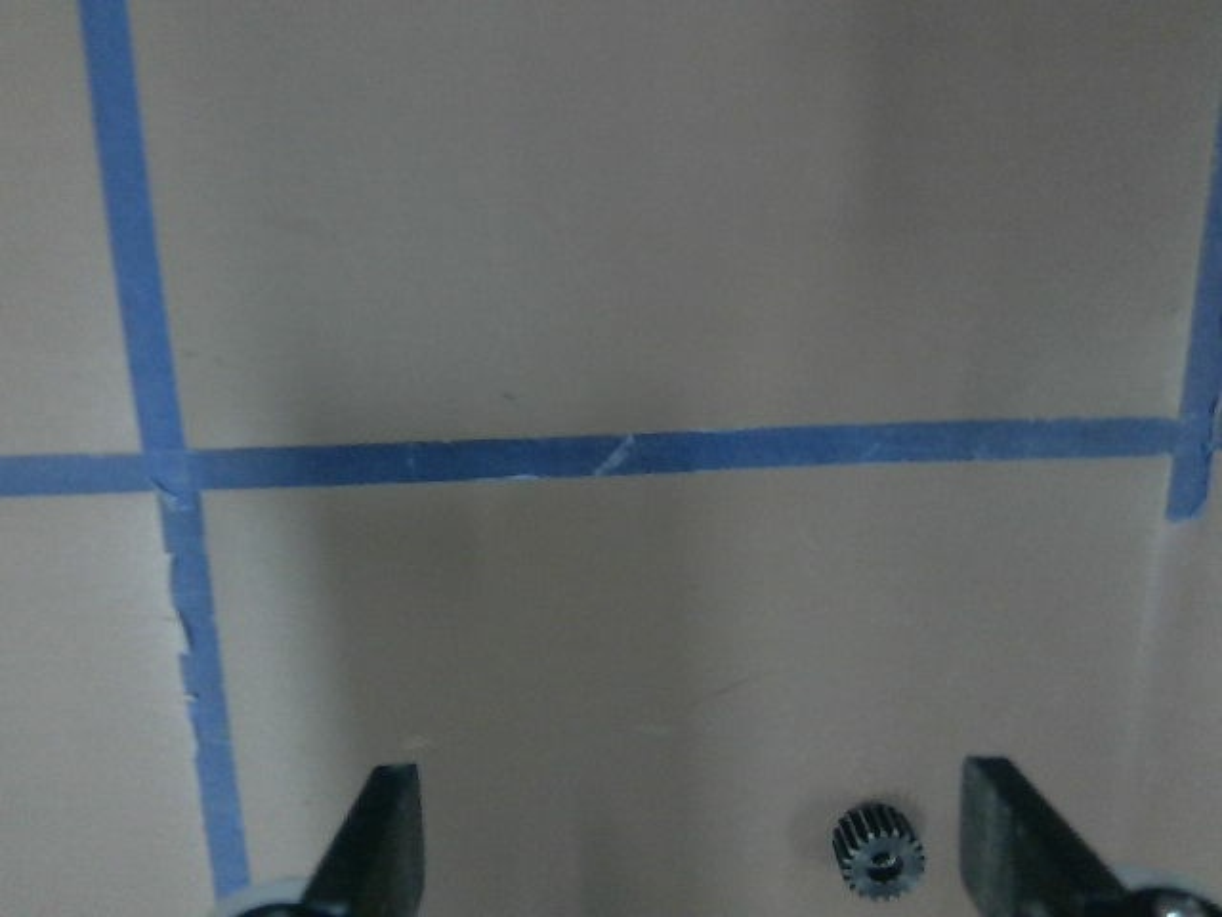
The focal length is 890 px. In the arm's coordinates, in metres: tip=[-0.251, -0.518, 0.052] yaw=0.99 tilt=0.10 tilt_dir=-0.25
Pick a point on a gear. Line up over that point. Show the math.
Gear: at (881, 854)
Where the gripper would land: (658, 640)
Gap right in the picture ≈ 0.056 m
Gap up in the picture ≈ -0.060 m
Picture right, in the arm's axes = (cos(yaw), sin(yaw)) = (cos(0.99), sin(0.99)) = (0.549, 0.836)
Picture up, in the arm's axes = (-sin(yaw), cos(yaw)) = (-0.836, 0.549)
Move = gap right × picture right + gap up × picture up = 0.056 × (0.549, 0.836) + (-0.060) × (-0.836, 0.549) = (0.081, 0.014) m
Target = tip + move = (-0.251, -0.518) + (0.081, 0.014) = (-0.170, -0.504) m
Distance to move = √(0.081² + 0.014²) = 0.082 m
Lined up before the move (within 0.02 m)? 0.082 ≥ 0.02, so no
